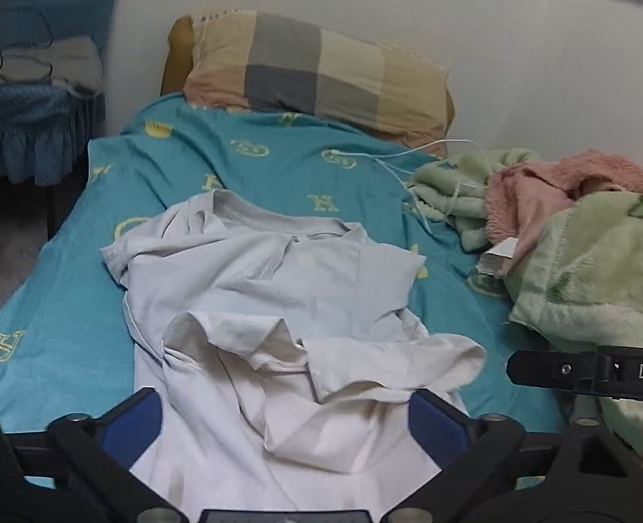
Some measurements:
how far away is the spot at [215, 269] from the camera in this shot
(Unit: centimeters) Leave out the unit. 38
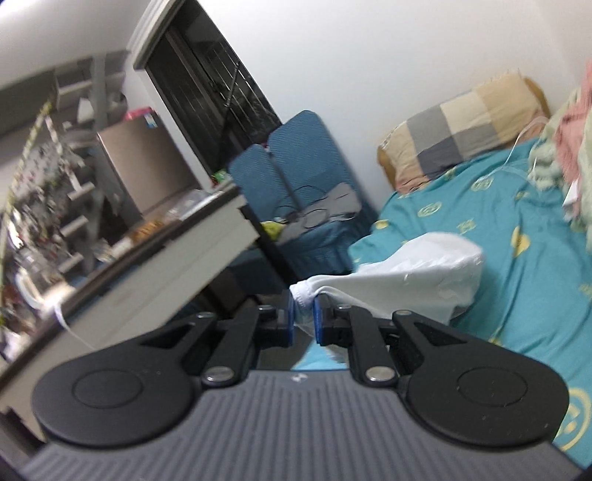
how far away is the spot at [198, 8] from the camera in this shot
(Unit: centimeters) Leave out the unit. 137
